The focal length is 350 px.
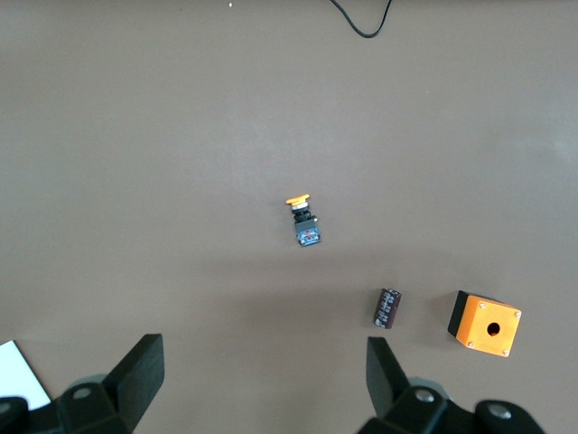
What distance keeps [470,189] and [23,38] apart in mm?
772

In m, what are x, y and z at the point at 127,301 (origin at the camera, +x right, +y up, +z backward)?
(-0.278, -0.141, -0.591)

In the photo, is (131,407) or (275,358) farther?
(275,358)

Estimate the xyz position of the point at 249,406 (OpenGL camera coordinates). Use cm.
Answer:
(-7.3, -32.8, -60.7)

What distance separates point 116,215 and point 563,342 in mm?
802

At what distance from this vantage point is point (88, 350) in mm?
596

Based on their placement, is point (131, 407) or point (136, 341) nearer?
point (131, 407)

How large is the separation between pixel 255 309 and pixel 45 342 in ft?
1.196

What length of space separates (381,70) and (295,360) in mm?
508

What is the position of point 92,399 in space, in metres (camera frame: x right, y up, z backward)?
(-0.060, -0.055, -0.104)

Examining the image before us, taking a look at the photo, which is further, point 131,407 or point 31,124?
point 31,124

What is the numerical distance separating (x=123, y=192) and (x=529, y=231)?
0.691 m

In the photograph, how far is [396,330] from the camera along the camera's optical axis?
60.2 cm

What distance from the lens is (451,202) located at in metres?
0.588

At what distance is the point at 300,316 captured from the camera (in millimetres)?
598

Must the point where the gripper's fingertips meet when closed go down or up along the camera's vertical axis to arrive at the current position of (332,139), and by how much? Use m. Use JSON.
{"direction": "up", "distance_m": 0.190}

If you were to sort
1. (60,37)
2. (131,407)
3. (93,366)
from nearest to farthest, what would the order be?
(131,407)
(60,37)
(93,366)

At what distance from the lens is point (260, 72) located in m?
0.568

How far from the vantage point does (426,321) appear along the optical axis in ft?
1.974

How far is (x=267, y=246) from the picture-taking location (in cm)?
58.9

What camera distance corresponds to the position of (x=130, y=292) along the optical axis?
590 mm

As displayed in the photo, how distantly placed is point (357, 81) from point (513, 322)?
45.6 cm

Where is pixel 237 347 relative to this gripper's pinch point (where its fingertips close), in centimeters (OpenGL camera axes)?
(-8.2, -16.2, -43.6)

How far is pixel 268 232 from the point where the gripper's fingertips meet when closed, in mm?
426

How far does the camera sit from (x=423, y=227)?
1.936 ft

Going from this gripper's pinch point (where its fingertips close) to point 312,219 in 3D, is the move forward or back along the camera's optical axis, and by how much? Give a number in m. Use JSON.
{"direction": "forward", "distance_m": 0.399}

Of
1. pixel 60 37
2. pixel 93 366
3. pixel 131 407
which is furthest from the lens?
pixel 93 366
